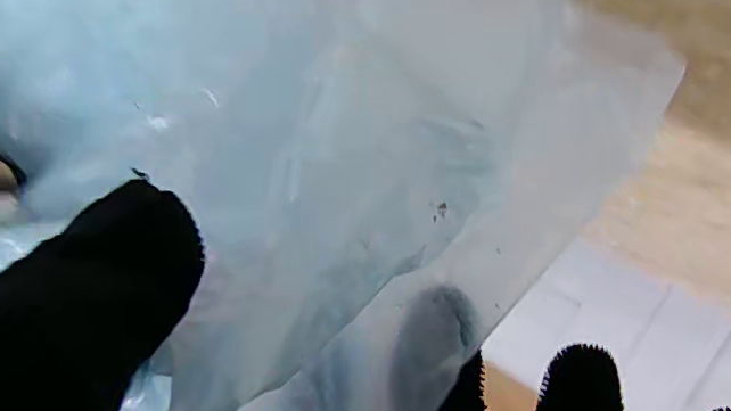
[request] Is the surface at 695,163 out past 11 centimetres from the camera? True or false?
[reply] True.
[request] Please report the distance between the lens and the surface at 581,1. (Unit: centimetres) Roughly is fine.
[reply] 20 centimetres.
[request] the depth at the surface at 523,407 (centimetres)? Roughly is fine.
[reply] 46 centimetres.
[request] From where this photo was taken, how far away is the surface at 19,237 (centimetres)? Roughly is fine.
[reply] 14 centimetres.
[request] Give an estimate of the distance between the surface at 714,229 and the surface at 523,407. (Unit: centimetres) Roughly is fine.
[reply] 22 centimetres.
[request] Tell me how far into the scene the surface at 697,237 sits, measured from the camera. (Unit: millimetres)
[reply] 318 millimetres.
